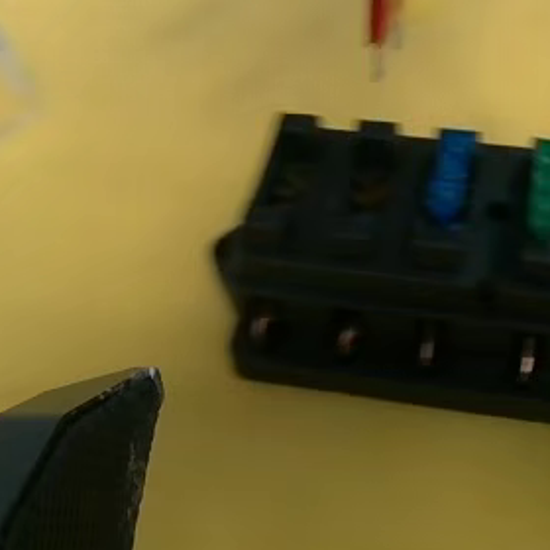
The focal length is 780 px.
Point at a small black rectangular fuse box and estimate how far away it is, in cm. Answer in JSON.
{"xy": [549, 283], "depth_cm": 14.1}
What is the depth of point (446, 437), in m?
0.162
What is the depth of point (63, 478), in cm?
7.1
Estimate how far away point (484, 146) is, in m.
0.160
